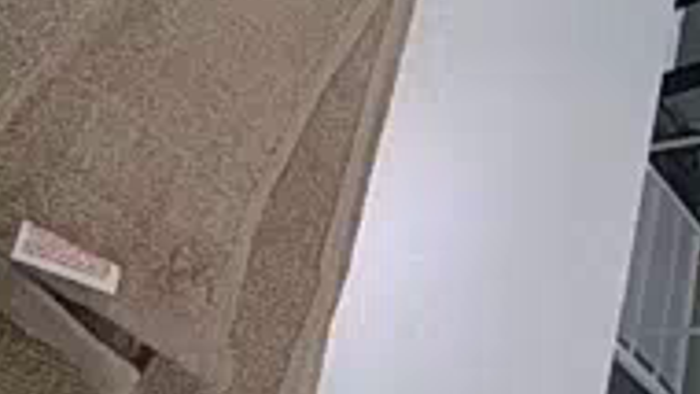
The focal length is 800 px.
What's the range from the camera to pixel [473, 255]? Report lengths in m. Estimated at 0.36 m.
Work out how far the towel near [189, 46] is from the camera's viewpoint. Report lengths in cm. It's about 26 cm away.
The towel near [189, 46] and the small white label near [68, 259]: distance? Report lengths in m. About 0.09 m apart.
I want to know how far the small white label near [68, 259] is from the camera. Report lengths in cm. 20 cm or so.
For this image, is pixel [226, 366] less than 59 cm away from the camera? yep
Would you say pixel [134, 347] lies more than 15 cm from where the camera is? yep
